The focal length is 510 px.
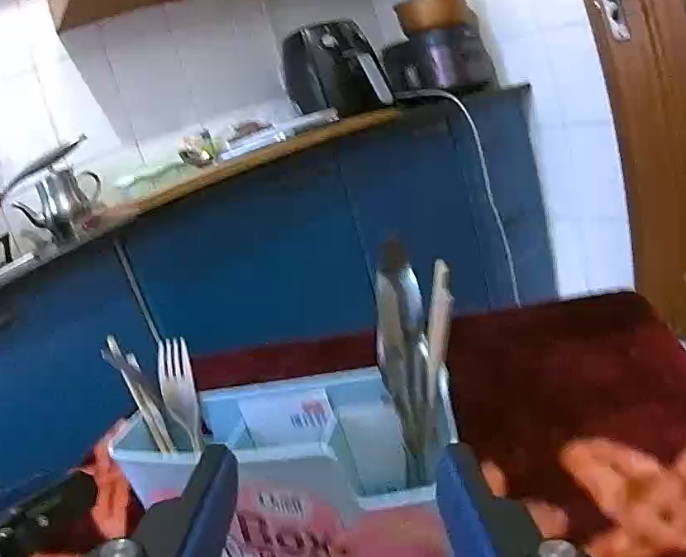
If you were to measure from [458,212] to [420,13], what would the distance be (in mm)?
613

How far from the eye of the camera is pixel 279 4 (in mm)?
1452

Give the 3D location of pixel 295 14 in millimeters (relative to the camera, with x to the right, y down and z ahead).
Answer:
(-149, -866, 1490)

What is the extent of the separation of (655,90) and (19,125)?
1.583 meters

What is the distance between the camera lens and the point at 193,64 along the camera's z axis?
1.304 m

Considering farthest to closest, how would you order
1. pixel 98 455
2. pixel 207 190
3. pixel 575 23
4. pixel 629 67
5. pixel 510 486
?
pixel 575 23
pixel 629 67
pixel 207 190
pixel 98 455
pixel 510 486

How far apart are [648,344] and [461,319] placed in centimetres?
20.3

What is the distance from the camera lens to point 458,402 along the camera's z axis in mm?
387

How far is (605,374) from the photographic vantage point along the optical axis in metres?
0.357

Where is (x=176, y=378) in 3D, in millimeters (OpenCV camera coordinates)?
(-102, 60, 294)

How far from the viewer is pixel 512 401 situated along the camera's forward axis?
0.367 m

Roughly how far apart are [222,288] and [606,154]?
1140 millimetres

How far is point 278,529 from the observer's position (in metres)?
0.234

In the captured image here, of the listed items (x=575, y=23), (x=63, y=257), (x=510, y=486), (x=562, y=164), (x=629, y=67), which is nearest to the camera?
(x=510, y=486)

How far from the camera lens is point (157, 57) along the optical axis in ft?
4.069

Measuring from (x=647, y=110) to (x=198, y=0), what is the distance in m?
1.266

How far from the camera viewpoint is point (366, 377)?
0.879ft

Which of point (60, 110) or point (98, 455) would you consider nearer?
point (98, 455)

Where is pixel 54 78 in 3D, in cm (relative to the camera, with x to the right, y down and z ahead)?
(-72.8, -53.2, 107.5)

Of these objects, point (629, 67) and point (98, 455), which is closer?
point (98, 455)

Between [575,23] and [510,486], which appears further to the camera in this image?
[575,23]

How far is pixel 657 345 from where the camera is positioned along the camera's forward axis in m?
0.365

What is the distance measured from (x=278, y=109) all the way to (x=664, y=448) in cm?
142.3
